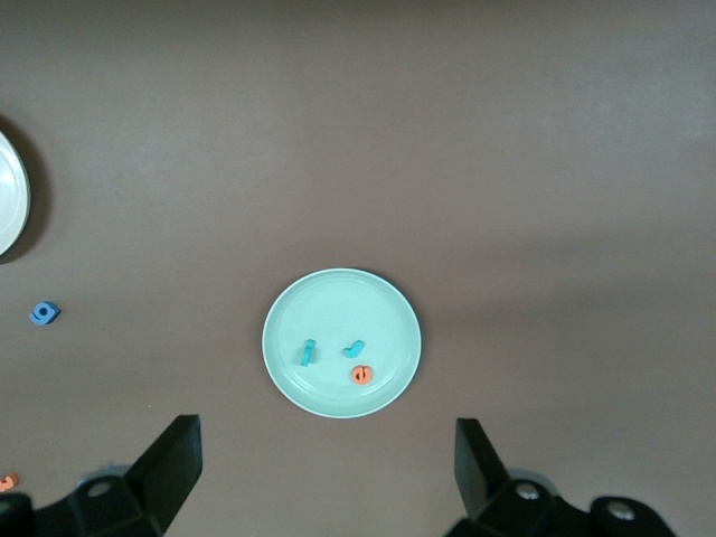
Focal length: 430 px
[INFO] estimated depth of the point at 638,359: 56.6 centimeters
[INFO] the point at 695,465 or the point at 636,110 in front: the point at 636,110
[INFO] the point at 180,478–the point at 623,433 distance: 63.5 centimeters
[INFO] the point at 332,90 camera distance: 50.7 centimeters
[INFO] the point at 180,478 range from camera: 13.3 centimeters
